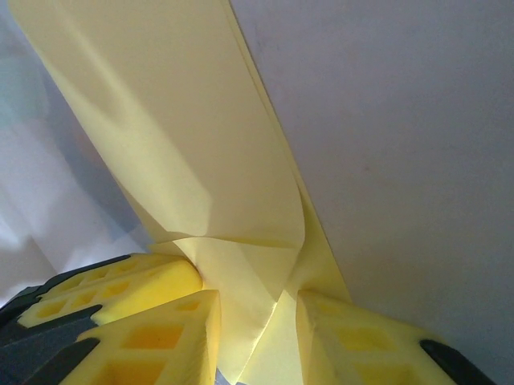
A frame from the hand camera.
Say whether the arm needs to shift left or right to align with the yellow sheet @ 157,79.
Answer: Left, I think.
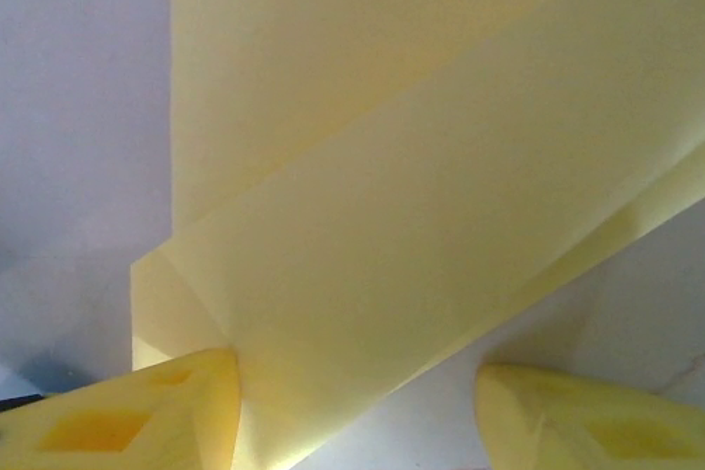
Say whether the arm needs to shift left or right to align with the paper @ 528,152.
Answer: Right, I think.
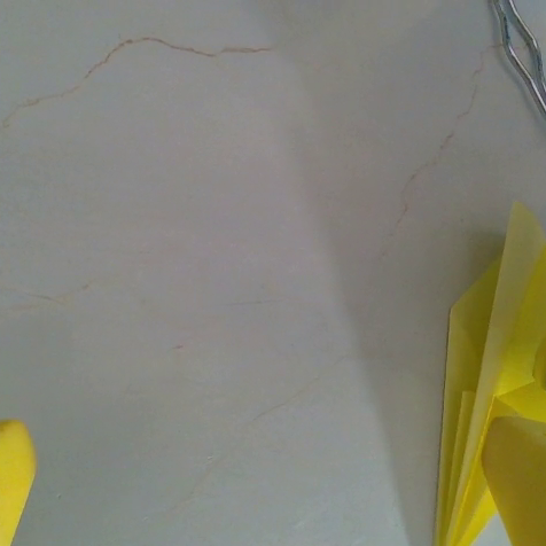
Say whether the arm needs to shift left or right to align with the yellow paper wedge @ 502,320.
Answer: Right, I think.
